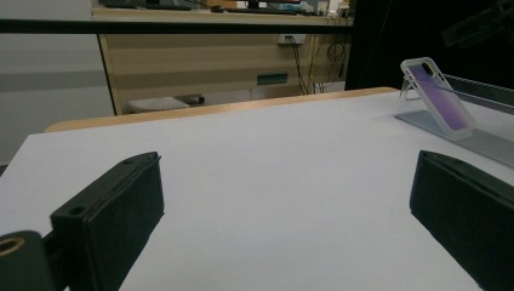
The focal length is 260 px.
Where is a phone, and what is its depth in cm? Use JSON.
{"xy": [420, 69], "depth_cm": 44.9}
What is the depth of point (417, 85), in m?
0.42
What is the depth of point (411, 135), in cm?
40.5
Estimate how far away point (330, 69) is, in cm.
176.0
